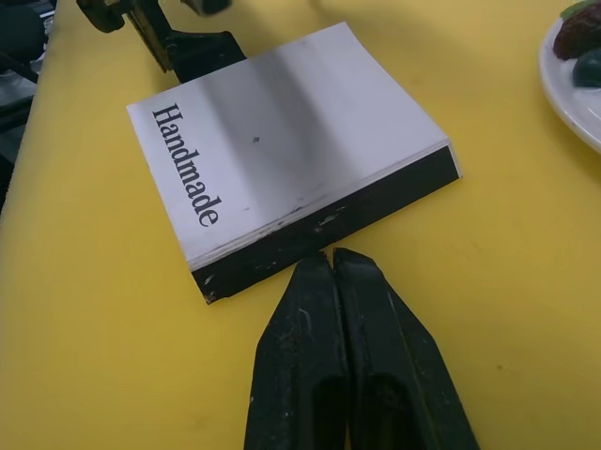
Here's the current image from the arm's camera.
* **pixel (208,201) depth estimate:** 10.3 cm
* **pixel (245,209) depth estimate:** 10.0 cm
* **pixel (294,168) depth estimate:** 10.6 cm
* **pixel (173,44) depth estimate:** 14.3 cm
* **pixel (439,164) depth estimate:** 10.7 cm
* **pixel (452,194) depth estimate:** 10.8 cm
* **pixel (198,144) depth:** 11.4 cm
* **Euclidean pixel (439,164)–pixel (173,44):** 11.2 cm
